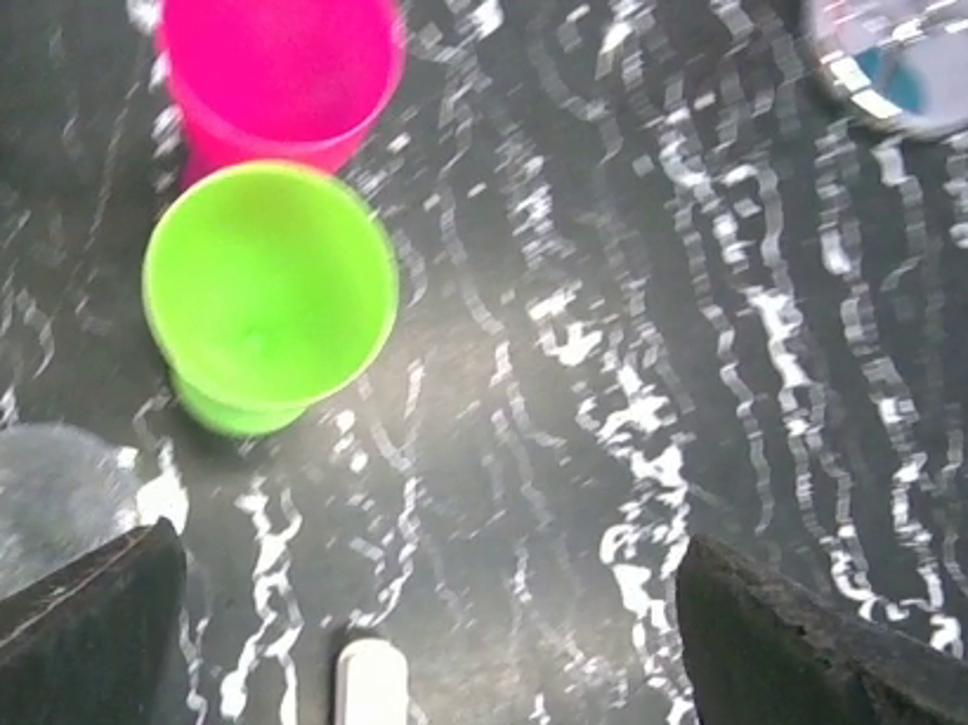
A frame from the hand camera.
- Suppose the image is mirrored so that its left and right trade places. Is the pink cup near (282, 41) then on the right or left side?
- Right
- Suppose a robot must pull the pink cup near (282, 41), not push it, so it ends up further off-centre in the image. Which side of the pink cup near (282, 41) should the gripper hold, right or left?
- Left
